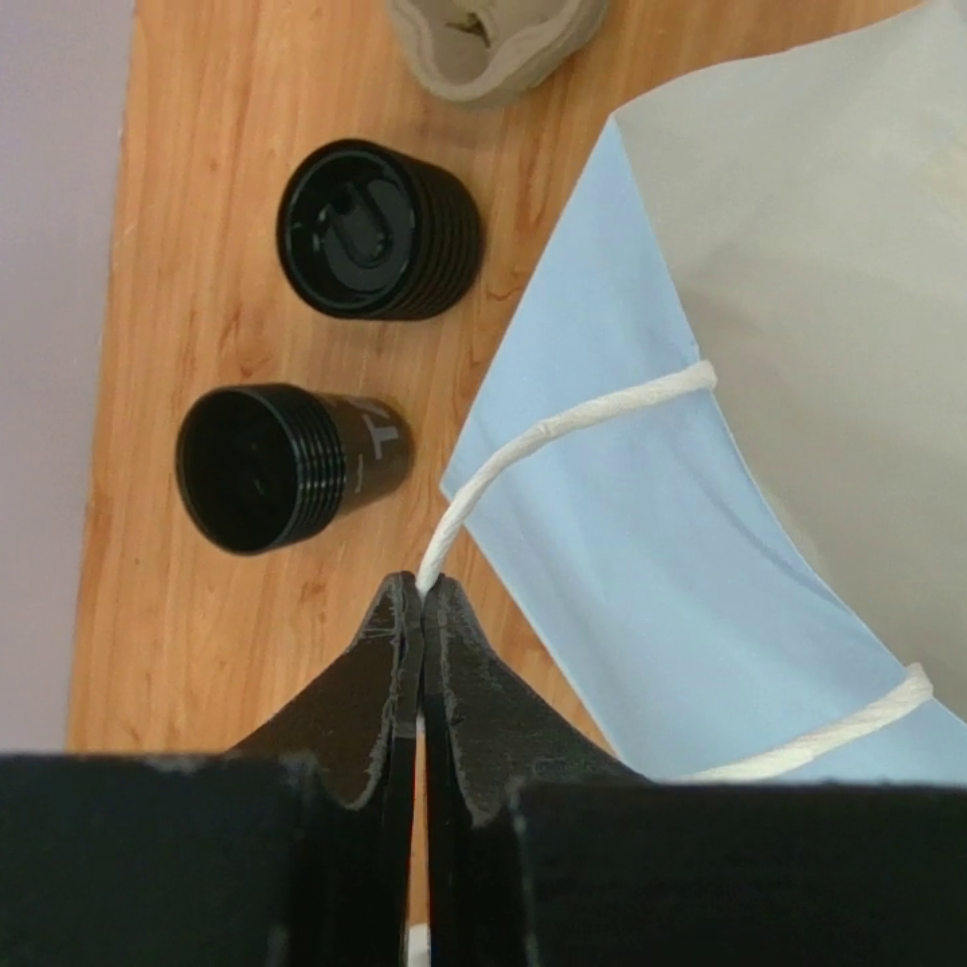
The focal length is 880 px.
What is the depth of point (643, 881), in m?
0.030
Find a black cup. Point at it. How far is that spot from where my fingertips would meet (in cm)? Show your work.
Where the fingertips would meet: pixel (424, 603), depth ~ 14.9 cm
Black cup: pixel (378, 210), depth ~ 46.0 cm
Forward = object depth - fingertip depth = 46.0 - 14.9 = 31.1 cm
Right of the fingertips ~ -2.6 cm
Down from the fingertips ~ -16.8 cm
Total distance = sqrt(forward**2 + right**2 + down**2) = sqrt(31.1**2 + (-2.6)**2 + (-16.8)**2) = 35.4 cm
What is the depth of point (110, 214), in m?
0.659
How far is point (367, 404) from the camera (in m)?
0.515
